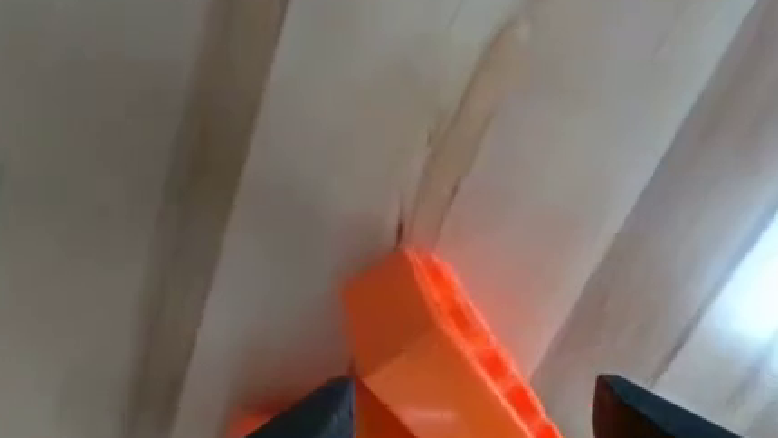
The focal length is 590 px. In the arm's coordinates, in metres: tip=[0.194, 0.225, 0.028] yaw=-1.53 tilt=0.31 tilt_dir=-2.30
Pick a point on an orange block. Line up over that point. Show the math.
Orange block: at (433, 362)
Where the gripper would land: (475, 385)
Offset right in the picture: about -0.008 m
Offset up in the picture: about 0.006 m
Picture right, in the arm's axes = (cos(yaw), sin(yaw)) = (cos(-1.53), sin(-1.53)) = (0.041, -0.999)
Picture up, in the arm's axes = (-sin(yaw), cos(yaw)) = (0.999, 0.041)
Move = offset right * picture right + offset up * picture up = -0.008 * (0.041, -0.999) + 0.006 * (0.999, 0.041) = (0.006, 0.008) m
Goal = tip + move = (0.194, 0.225) + (0.006, 0.008) = (0.200, 0.233) m
Distance to move = sqrt(0.006^2 + 0.008^2) = 0.010 m
Lined up before moving (within 0.02 m)? 0.010 < 0.02, so yes
